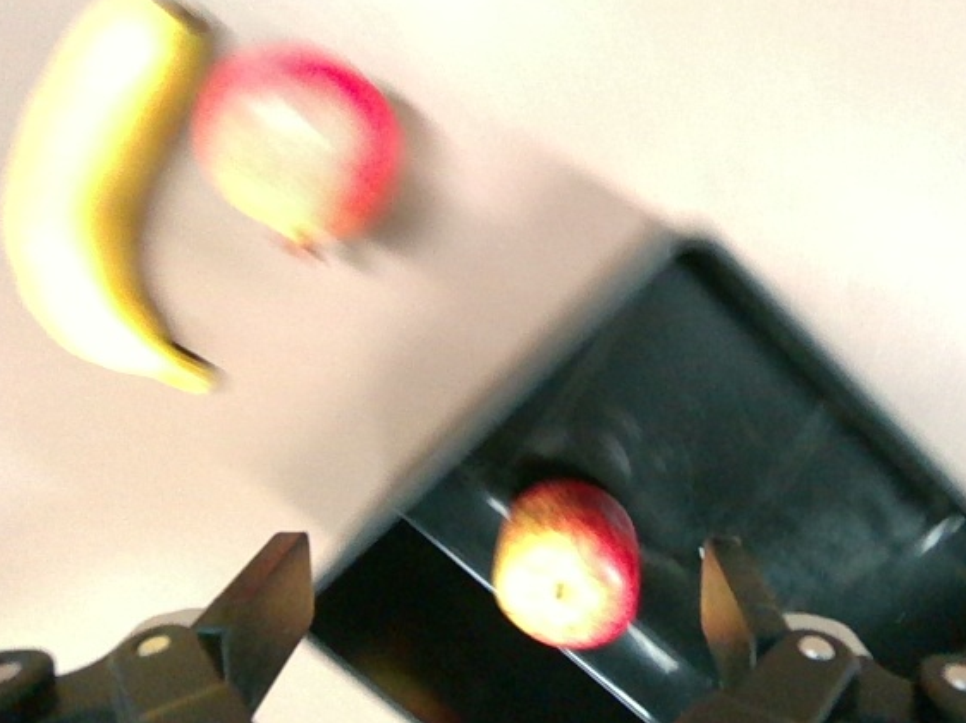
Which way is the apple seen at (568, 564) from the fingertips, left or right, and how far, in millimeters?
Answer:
right: 19 millimeters
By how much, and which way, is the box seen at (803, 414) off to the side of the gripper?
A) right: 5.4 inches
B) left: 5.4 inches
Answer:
A
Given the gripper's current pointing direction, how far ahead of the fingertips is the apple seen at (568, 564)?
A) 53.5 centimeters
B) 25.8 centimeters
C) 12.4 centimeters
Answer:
C
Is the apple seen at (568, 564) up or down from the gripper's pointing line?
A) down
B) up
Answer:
A
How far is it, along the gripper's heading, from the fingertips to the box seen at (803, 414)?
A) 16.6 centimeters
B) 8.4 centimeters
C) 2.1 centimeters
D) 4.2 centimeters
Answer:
A
